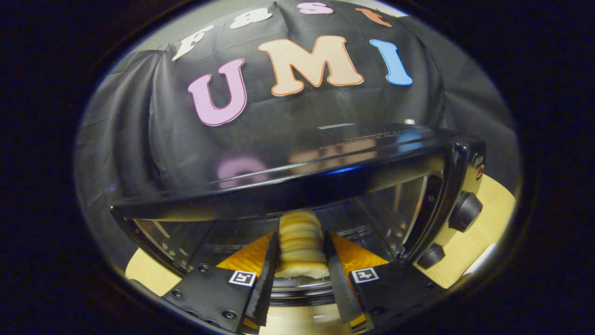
please estimate depth for the point at <294, 85>
[cm] Roughly is fine.
around 43 cm
Please tell me the depth of the point at <422, 118> as seen from the camera. [cm] Roughly is fine.
around 47 cm
Say which is more distant from the camera: the point at <277, 242> or the point at <203, 244>.
the point at <203, 244>
Say the depth of the point at <247, 255>. [cm] Roughly is fine.
around 9 cm
How far away does the point at <389, 119> sit from the point where this was shot? [cm] Roughly is fine.
around 48 cm
